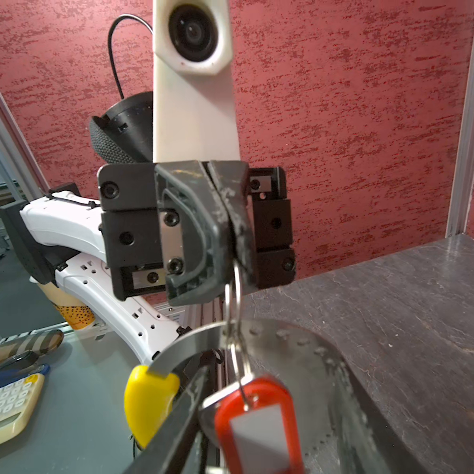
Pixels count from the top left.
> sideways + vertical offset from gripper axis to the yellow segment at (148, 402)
Shift it 4.5cm to the left and 1.4cm down.
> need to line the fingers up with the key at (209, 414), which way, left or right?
I'm going with left.
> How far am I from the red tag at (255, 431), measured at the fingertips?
About 2.3cm from the red tag at (255, 431).
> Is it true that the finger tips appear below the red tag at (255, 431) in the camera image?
No.
